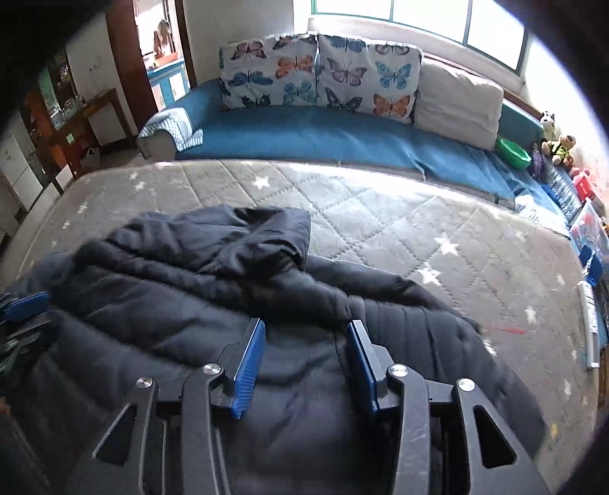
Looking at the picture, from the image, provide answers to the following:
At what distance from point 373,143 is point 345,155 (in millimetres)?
194

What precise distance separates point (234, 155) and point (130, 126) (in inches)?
72.73

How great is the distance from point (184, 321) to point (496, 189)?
128.6 cm

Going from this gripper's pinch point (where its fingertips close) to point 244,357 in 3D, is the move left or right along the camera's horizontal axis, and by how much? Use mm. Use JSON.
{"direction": "left", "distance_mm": 26}

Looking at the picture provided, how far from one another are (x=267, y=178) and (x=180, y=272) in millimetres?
159

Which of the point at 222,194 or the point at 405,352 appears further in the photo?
the point at 222,194

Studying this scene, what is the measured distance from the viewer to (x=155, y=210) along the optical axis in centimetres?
24.5

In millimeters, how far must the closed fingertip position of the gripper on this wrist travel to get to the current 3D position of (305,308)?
17

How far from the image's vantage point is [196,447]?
0.040 meters

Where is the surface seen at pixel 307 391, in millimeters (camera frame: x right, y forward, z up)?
(1, 110, -67)

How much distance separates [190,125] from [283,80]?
0.597 metres

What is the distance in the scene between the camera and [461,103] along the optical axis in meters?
0.885

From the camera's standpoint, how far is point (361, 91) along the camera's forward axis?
102.7cm

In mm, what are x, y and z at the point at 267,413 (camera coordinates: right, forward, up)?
(-19, 95, -72)

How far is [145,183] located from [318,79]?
49.25 inches

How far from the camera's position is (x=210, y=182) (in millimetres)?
268

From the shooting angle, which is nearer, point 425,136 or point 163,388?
point 163,388

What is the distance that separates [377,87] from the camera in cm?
98.0

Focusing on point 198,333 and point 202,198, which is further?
point 202,198

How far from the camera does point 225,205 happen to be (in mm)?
226

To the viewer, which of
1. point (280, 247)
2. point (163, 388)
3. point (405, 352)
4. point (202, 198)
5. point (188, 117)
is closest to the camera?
point (163, 388)

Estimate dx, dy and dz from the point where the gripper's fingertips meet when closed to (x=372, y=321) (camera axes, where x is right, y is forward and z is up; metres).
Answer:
(0.040, 0.009, 0.001)

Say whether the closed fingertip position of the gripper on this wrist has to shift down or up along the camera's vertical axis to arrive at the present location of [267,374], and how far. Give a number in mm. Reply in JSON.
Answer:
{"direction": "down", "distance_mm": 23}

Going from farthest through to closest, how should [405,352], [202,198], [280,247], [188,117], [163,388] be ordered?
[188,117] → [202,198] → [280,247] → [405,352] → [163,388]

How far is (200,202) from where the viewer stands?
24.8 centimetres

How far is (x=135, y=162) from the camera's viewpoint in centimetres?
155.1

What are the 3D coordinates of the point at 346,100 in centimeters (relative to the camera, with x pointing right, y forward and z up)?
(23.7, 108.9, 94.3)
